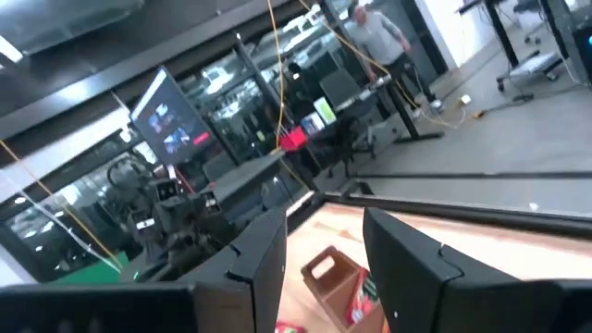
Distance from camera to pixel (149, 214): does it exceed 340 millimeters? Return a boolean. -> True
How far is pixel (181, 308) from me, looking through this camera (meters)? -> 0.035 meters
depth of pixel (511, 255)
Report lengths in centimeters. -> 36.1 centimeters
